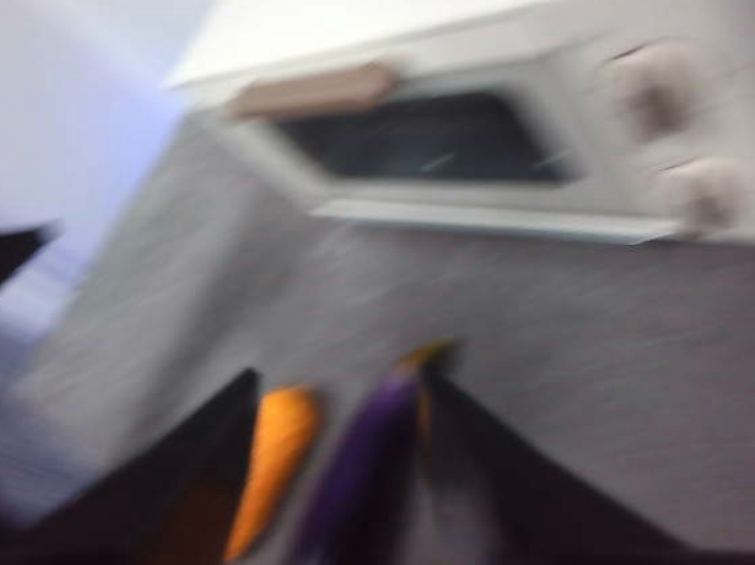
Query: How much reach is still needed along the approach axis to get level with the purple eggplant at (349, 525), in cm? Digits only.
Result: 17.2
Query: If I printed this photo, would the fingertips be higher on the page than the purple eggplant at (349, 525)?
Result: yes
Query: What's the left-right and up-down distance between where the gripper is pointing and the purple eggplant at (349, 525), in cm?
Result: right 0.8; down 21.7
